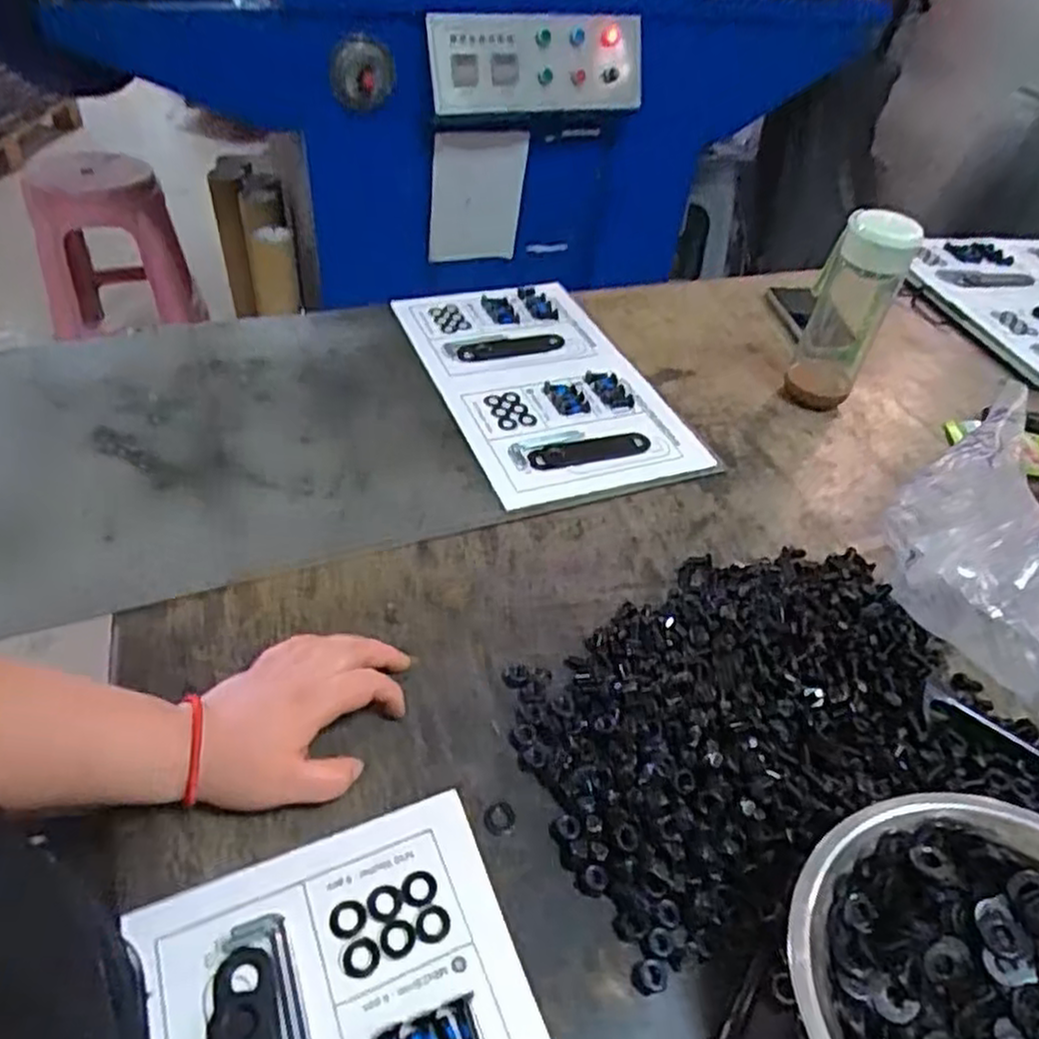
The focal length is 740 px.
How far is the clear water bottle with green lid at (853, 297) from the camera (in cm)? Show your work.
Opposite edges: (897, 212), (801, 406)
Actual span ≈ 22.7 cm
Span in pixels = √((897 − 801)² + (406 − 212)²) = 216 px
Distance = focal length × actual span ÷ span in pixels = 740 × 22.7 ÷ 216 = 77.8 cm
